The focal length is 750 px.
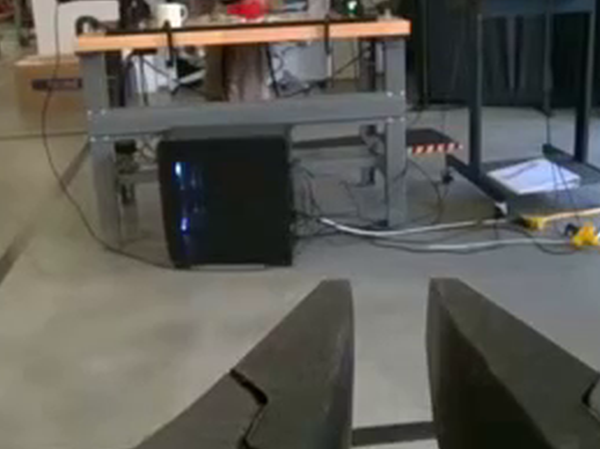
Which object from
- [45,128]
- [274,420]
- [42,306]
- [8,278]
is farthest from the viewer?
[45,128]

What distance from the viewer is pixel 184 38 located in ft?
7.90

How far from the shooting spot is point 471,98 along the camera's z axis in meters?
3.12

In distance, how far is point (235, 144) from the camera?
258.8cm

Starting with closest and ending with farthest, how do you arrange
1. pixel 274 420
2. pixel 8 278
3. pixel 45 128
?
1. pixel 274 420
2. pixel 8 278
3. pixel 45 128

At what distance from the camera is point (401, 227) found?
9.688 ft

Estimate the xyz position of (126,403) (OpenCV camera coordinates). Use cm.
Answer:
(-44.8, 46.0, 196.5)

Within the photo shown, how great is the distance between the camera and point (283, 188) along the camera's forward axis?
2635mm

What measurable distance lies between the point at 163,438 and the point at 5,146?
488.7 centimetres

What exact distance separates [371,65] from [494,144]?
860mm

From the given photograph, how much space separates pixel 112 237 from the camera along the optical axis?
3.08 m

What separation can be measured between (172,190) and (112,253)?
1.444 feet

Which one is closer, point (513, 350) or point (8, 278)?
point (513, 350)

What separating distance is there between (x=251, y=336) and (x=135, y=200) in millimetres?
1301

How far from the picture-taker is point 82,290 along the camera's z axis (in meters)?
2.61

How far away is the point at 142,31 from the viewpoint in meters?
2.41

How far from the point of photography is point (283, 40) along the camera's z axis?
2.57 m

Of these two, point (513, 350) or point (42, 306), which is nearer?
point (513, 350)

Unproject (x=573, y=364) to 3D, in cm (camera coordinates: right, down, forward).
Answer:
(2.8, 1.4, 7.6)

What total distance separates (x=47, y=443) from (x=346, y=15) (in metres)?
1.95

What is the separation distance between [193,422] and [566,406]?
0.03 meters

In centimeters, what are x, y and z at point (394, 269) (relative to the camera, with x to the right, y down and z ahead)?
(32.9, 15.3, 261.6)
